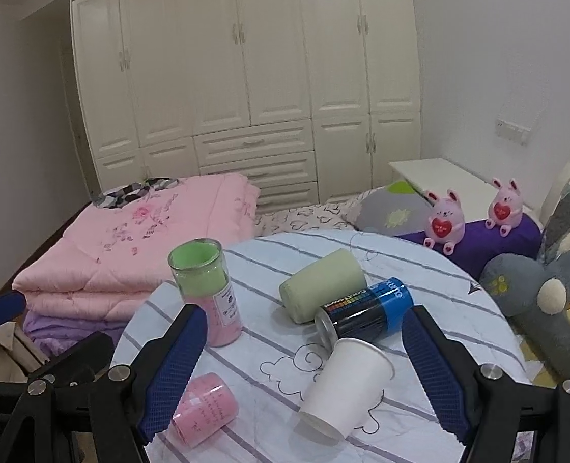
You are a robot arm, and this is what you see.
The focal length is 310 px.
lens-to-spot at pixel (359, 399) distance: 250 mm.
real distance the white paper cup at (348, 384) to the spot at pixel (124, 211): 1346 mm.
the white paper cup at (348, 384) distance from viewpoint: 255 mm.
